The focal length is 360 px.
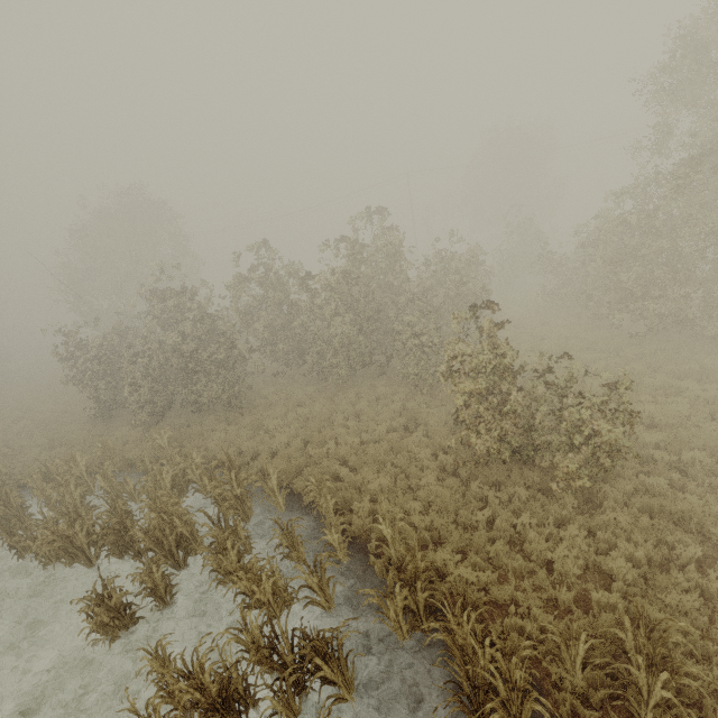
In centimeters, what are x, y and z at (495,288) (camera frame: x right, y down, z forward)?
(1079, -555, 2842)

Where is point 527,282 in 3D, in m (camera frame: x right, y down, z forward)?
(13.61, -6.19, 28.94)

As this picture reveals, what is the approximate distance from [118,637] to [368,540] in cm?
566

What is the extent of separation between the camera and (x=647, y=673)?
177 inches

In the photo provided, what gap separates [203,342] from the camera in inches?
672

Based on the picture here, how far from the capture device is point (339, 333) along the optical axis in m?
15.5

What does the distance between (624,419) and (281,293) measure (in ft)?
46.0

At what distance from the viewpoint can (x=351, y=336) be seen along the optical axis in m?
14.9

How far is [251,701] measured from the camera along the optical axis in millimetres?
5895

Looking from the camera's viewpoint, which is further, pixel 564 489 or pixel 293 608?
pixel 564 489

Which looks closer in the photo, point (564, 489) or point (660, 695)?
point (660, 695)

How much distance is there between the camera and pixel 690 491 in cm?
812

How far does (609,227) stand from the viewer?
47.4 ft

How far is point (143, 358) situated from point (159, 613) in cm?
1107

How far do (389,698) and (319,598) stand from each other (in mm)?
2332

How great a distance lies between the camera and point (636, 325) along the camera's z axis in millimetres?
17125

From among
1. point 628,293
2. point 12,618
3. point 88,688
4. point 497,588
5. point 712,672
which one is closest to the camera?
point 712,672

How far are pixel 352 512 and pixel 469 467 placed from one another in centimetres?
334

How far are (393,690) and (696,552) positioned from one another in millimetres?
6146

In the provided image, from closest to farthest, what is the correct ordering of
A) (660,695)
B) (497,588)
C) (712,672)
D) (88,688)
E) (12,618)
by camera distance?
(660,695) → (712,672) → (497,588) → (88,688) → (12,618)

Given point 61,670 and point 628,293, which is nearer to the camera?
point 61,670

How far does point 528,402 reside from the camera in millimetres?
8281

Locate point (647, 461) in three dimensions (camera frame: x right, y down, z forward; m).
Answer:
(7.46, 2.65, 9.27)
